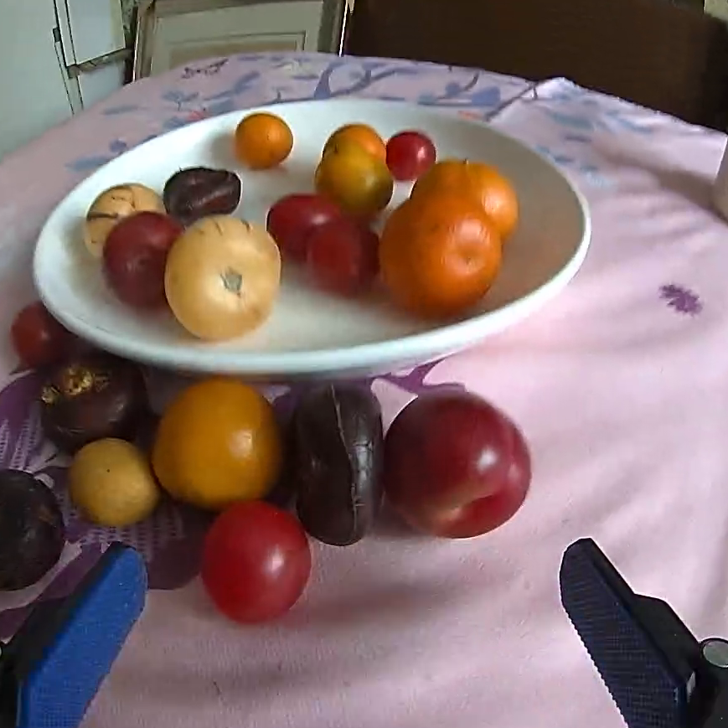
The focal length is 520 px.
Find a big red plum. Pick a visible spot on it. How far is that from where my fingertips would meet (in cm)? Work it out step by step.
Where the fingertips would meet: at (358, 542), depth ≈ 12.9 cm
Big red plum: at (455, 462), depth ≈ 12.3 cm
Ahead = object depth − fingertip depth = 12.3 − 12.9 = -0.6 cm
Right of the fingertips ≈ 2.3 cm
Down from the fingertips ≈ -2.1 cm
Total distance = √(ahead² + right² + down²) = √((-0.6)² + 2.3² + (-2.1)²) = 3.2 cm
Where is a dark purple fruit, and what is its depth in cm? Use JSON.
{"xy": [6, 529], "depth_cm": 12.0}
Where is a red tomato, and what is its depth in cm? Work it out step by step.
Pixel: (255, 560)
Edge pixels: (201, 562), (312, 562)
Apparent size = 312 − 201 = 111 px
Real size ≈ 2.7 cm
Depth = focal length × real size / apparent size = 520 × 2.7 / 111 = 12.6 cm
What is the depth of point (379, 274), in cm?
18.9
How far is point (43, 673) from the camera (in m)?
0.06
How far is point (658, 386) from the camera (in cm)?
18.0
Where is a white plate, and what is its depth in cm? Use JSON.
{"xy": [528, 297], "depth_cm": 15.3}
